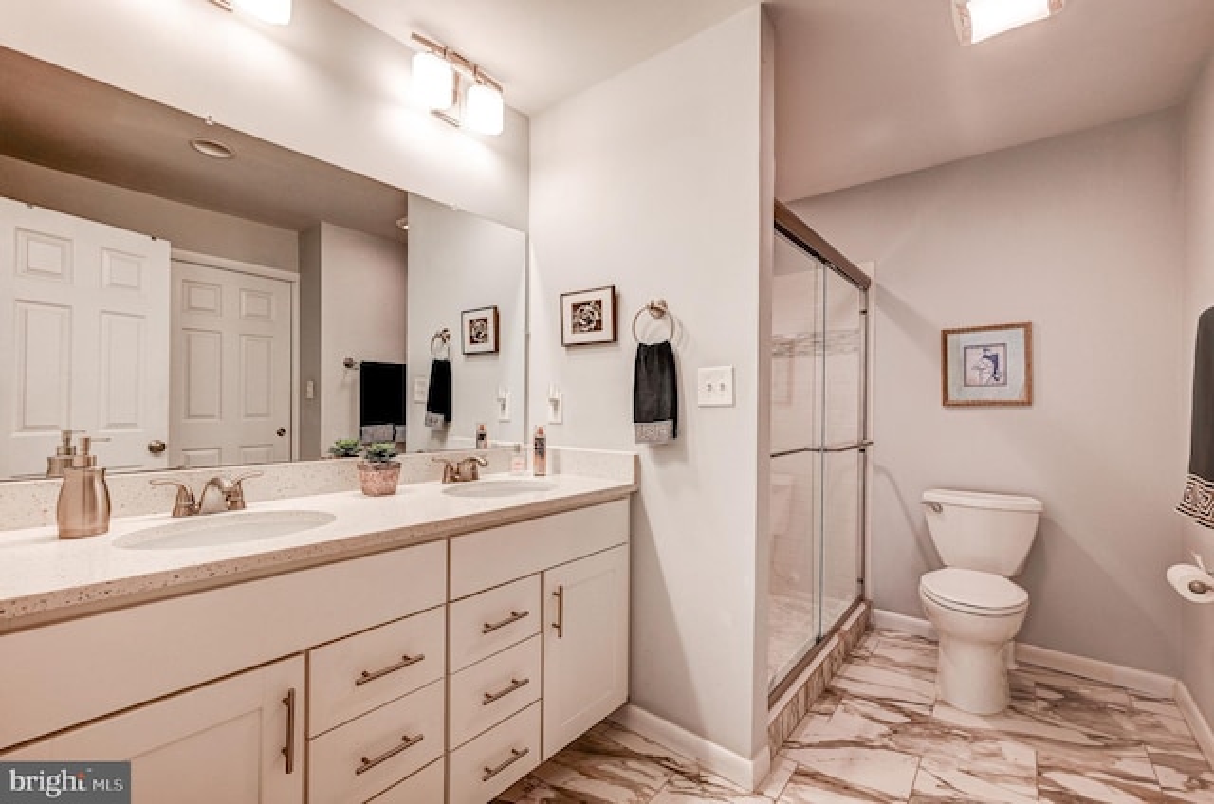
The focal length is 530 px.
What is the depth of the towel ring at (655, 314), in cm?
184.6
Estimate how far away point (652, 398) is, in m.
1.80
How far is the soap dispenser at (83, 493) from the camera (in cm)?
113.9
